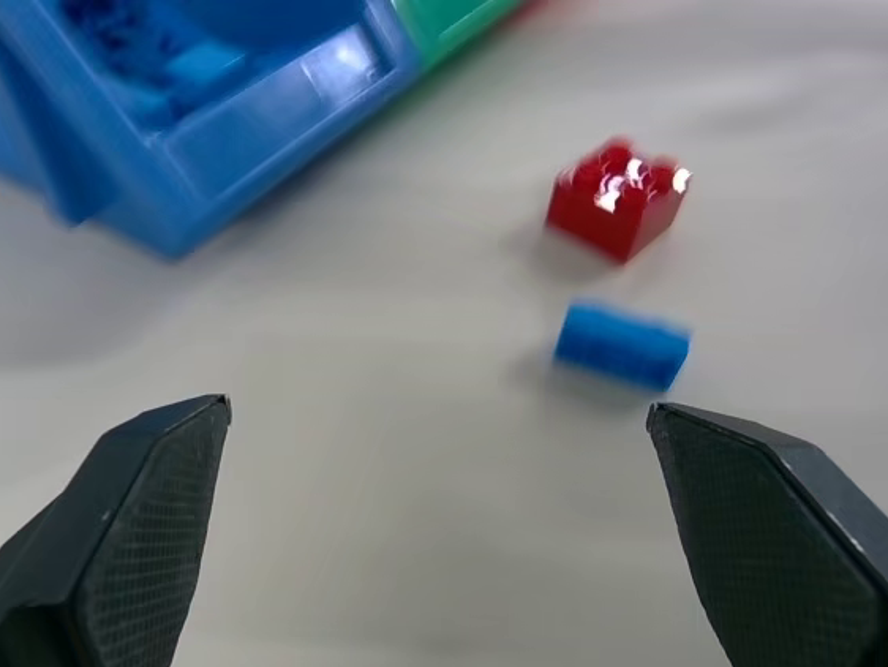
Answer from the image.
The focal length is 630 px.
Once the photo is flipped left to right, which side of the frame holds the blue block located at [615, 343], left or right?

Left.

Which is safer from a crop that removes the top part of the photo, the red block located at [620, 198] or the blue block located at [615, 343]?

The blue block.

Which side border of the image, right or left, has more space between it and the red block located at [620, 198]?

Left.

